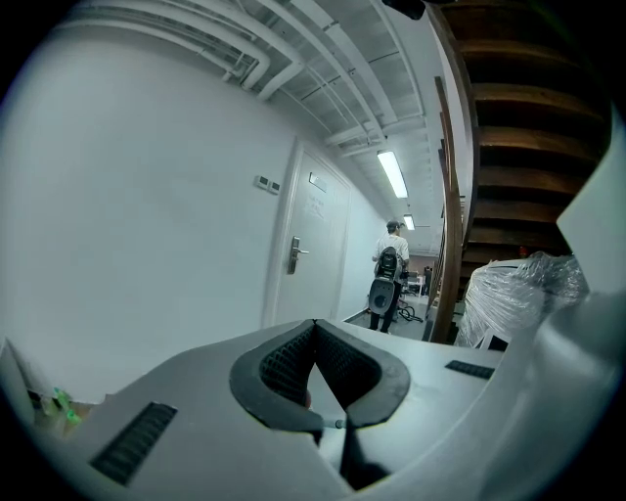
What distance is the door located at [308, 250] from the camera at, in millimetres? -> 1615 millimetres
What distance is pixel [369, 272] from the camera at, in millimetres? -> 3101 millimetres
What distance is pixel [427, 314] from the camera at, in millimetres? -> 1616 millimetres
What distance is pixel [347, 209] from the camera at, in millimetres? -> 2210 millimetres
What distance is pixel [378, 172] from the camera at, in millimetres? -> 2576 millimetres
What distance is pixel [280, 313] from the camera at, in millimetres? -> 1367 millimetres
